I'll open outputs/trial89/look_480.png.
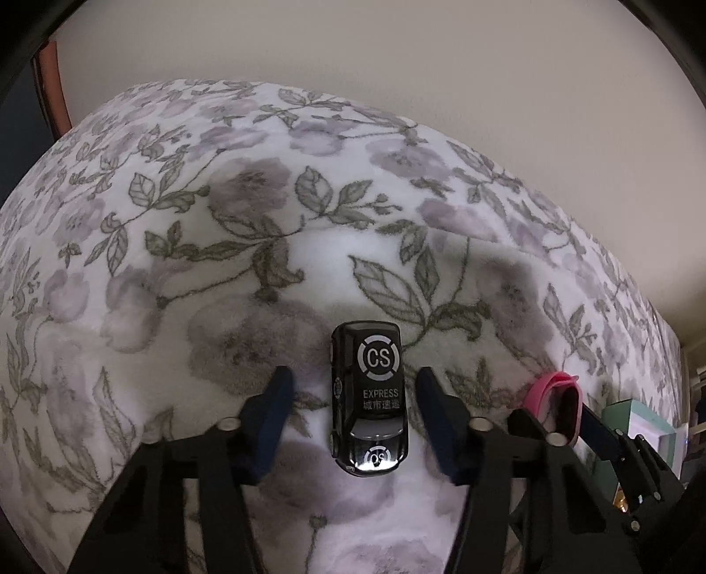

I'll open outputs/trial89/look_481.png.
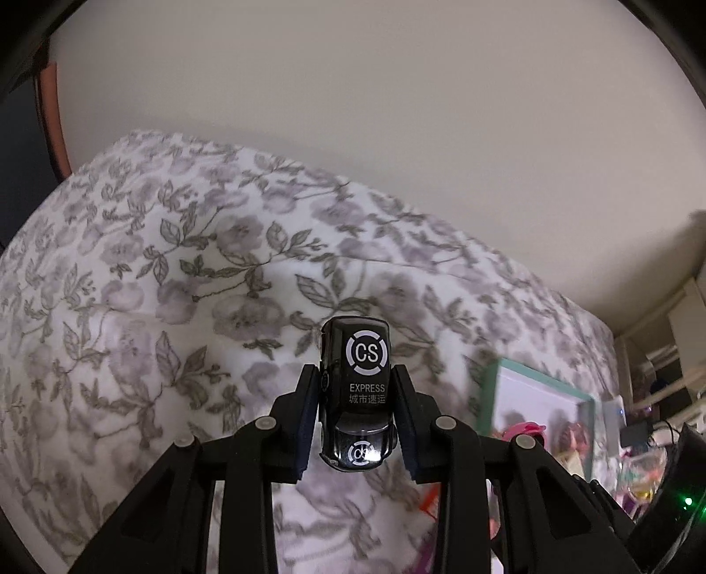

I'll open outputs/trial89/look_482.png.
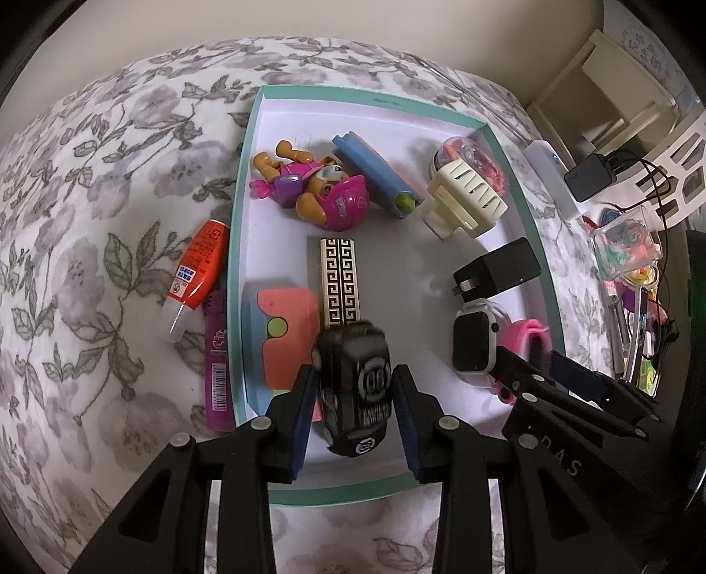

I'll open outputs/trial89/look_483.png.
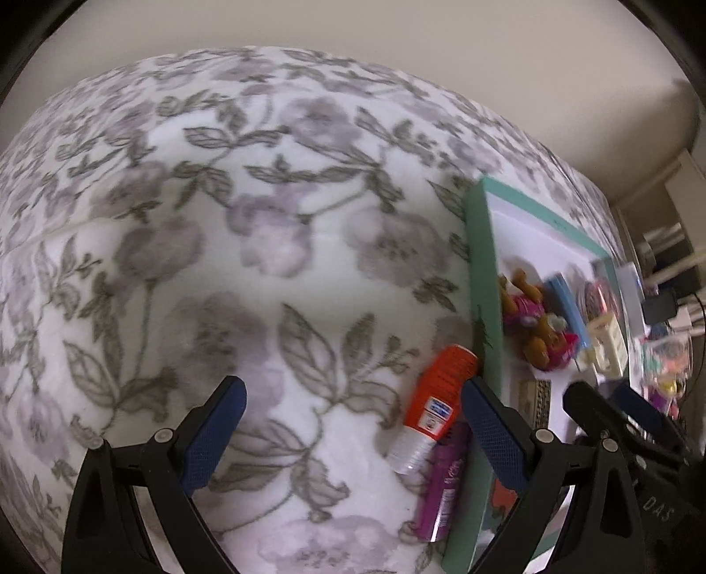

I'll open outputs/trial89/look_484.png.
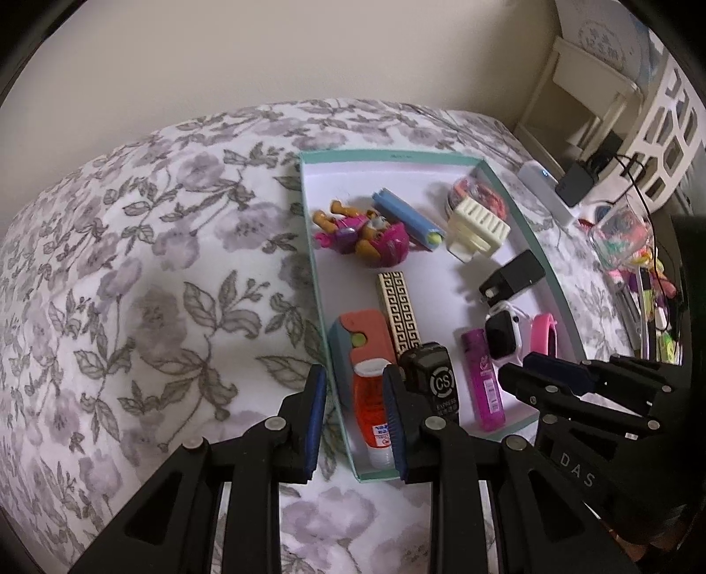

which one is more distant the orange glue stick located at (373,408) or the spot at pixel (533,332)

The spot at pixel (533,332)

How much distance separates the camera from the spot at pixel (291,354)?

0.196 m

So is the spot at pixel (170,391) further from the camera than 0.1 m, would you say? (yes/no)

Yes

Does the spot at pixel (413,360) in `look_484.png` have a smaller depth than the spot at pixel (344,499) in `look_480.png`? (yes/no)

No

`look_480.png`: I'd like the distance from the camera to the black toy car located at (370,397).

0.102 m

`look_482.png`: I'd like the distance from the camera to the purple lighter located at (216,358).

0.134 m

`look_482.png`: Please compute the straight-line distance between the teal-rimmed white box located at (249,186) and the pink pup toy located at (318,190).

0.053 m

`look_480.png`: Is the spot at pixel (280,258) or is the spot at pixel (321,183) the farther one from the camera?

The spot at pixel (321,183)

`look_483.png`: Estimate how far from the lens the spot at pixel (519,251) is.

0.200 m

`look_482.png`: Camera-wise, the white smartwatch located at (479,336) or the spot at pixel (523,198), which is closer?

The white smartwatch located at (479,336)

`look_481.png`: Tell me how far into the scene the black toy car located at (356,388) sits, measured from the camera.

0.105 m

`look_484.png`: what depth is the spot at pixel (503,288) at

0.198 m

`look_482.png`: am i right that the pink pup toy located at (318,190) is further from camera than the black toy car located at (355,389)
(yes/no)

Yes

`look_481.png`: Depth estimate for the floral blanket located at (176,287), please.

0.254 m

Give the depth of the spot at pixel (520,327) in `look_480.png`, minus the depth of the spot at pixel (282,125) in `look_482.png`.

-0.033 m

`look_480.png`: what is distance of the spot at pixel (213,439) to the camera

0.067 m

